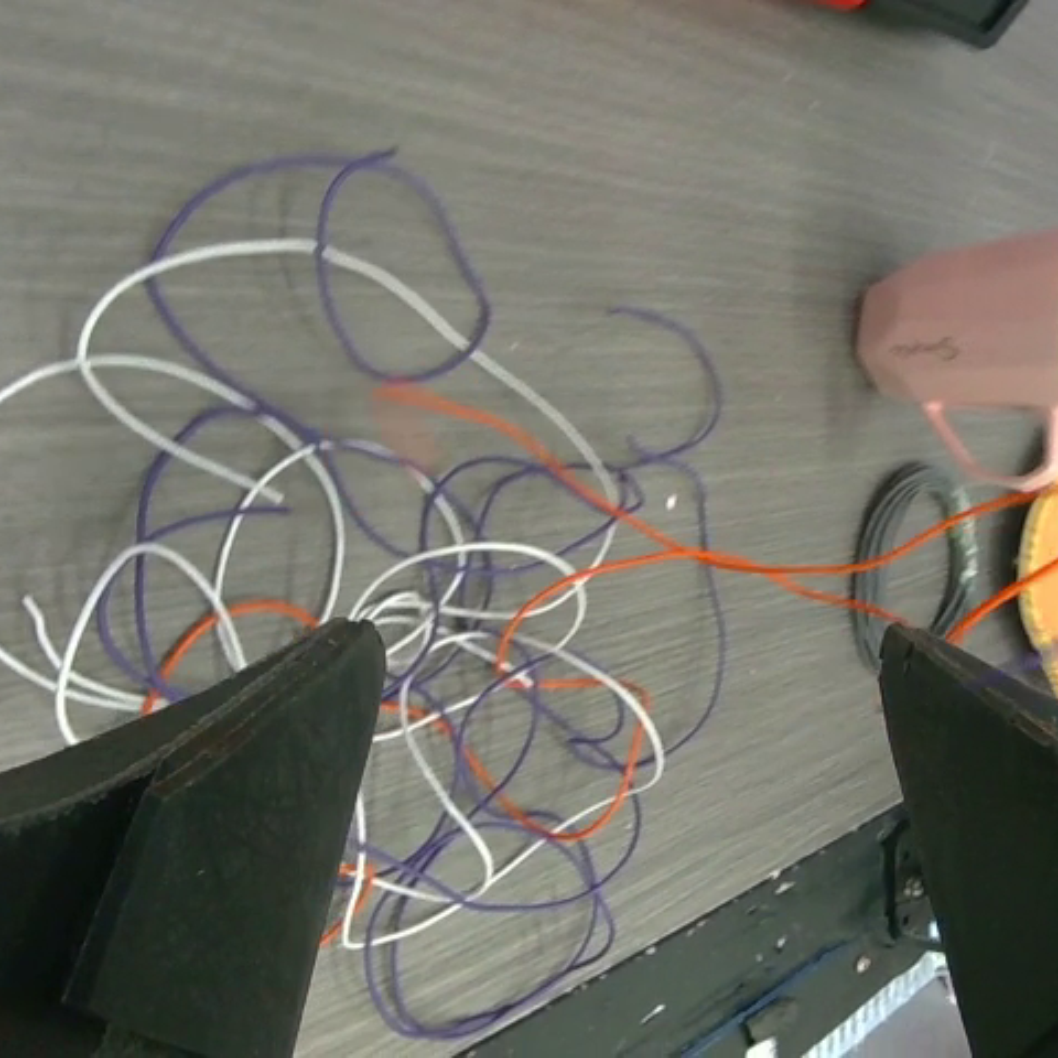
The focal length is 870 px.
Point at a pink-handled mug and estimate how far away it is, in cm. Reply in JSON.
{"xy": [1026, 320], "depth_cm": 36.1}
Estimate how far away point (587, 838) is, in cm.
34.2
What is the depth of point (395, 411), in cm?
27.5
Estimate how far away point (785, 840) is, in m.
0.431
